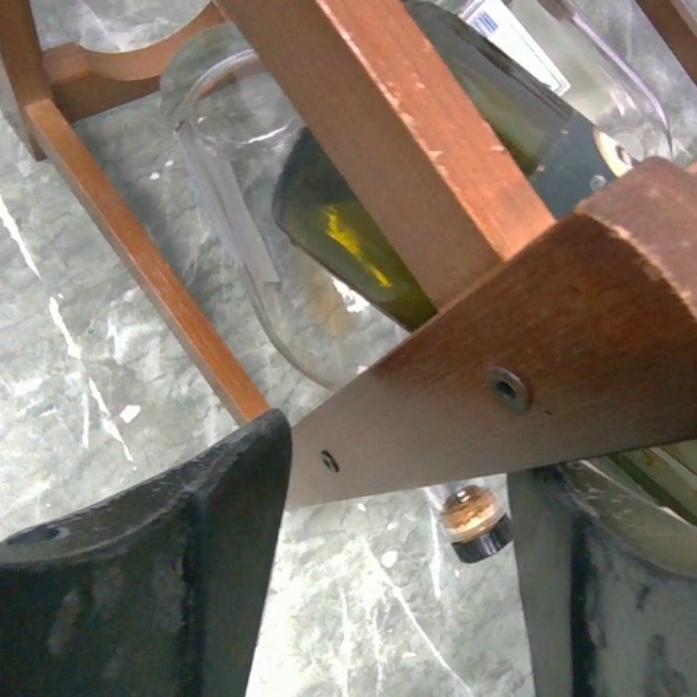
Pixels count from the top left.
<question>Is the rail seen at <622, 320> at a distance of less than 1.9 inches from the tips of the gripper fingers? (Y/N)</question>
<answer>N</answer>
